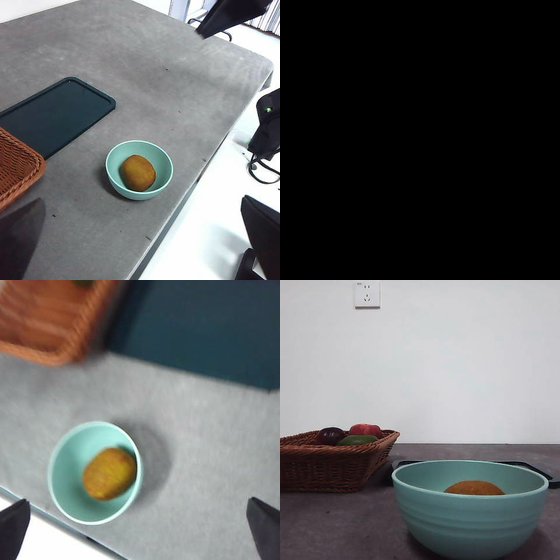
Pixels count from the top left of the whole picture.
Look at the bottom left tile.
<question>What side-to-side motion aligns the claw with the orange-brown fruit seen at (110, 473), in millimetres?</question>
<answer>About 34mm left.</answer>
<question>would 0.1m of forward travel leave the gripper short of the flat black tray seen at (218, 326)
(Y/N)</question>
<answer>Y</answer>
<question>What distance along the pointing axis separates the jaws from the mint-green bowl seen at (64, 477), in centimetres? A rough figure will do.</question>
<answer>Approximately 23cm.</answer>
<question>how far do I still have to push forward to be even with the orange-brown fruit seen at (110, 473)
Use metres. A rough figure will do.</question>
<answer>Approx. 0.21m.</answer>
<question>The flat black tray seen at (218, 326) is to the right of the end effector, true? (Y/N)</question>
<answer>Y</answer>
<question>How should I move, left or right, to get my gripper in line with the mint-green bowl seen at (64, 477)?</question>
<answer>I'm going with left.</answer>
